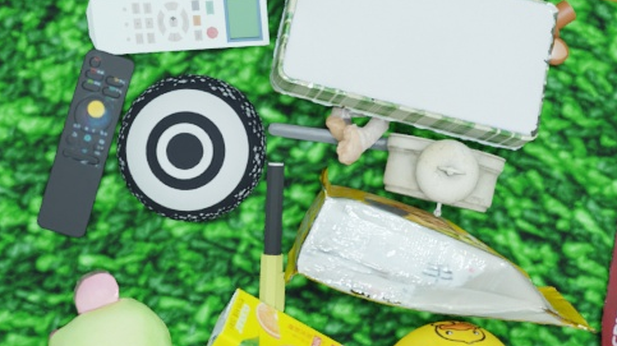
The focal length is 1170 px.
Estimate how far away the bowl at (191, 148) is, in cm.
92.9
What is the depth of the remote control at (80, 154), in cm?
94.1
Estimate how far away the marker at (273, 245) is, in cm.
95.5
